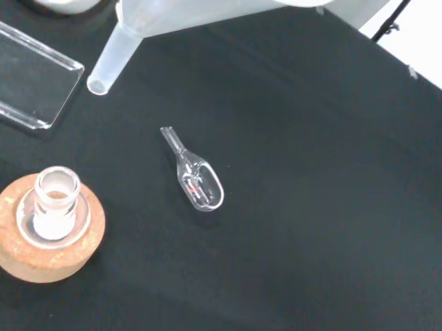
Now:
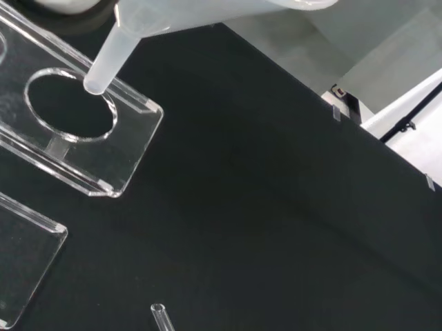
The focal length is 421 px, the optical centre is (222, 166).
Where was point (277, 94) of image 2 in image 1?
out of view
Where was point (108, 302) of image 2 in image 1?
[124, 121]
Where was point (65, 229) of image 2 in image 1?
[81, 66]
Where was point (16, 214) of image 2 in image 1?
[39, 54]
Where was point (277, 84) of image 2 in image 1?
out of view
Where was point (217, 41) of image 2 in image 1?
out of view
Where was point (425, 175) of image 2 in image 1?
[408, 66]
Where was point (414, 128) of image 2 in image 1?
[398, 29]
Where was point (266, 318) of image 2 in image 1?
[258, 149]
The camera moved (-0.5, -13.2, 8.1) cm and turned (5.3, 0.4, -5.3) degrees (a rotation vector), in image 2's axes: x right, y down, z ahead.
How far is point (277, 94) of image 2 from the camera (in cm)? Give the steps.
Same point in image 1: out of view, so can't triangulate
Depth by eye ≈ 75.4 cm
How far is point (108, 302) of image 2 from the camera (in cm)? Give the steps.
Same point in image 1: (124, 121)
Lens distortion: small
With the camera's turn undone = (124, 121) rotated by (-5.3, -0.4, 5.3) degrees = (124, 151)
Shift in y = 151 - 302 = -151 px
Pixels from centre = 151 - 166 = -15 px
Depth = (focal length * move down - pixels from centre * move ahead) / shift = (421 * (-13.2) - (-15) * 8.1) / (-151) = (-5557.2 - (-121.5)) / (-151) = -5435.7 / (-151) = 36.0 cm
